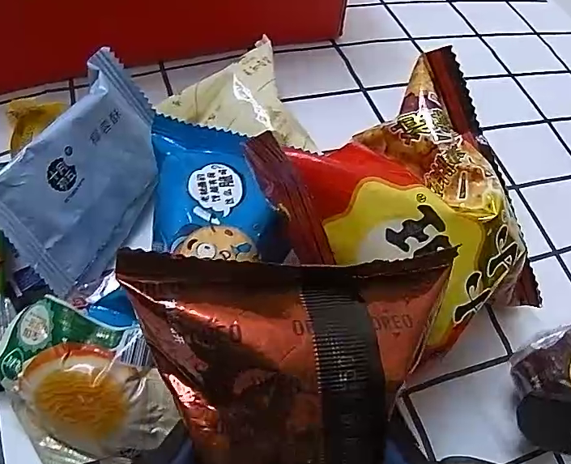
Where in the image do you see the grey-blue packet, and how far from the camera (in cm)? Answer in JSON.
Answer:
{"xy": [76, 179], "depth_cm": 20.5}

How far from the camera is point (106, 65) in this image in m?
0.223

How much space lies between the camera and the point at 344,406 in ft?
0.424

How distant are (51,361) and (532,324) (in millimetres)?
179

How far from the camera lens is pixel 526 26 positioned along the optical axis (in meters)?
0.362

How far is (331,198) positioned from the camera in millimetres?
172

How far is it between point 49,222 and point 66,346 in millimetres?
51

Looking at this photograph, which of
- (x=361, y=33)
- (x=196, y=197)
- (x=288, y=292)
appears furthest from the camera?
(x=361, y=33)

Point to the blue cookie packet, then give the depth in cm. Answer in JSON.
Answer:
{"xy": [214, 203], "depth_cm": 20.0}

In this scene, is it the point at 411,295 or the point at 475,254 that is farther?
the point at 475,254

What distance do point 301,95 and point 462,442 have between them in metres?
0.180

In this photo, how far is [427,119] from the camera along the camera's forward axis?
0.196 meters

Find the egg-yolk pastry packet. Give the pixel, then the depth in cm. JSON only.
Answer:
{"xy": [76, 389], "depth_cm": 16.3}

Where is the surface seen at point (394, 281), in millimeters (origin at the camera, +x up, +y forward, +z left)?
(-12, 144, -26)

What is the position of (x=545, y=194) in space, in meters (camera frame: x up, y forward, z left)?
(0.020, 0.271, -0.124)

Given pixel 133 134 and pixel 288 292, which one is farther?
pixel 133 134

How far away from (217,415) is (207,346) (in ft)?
0.053

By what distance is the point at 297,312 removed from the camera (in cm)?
13.3

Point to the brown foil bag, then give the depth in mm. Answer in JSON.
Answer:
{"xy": [295, 389], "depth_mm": 128}

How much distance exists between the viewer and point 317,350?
0.129 m

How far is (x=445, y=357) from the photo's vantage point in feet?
0.708
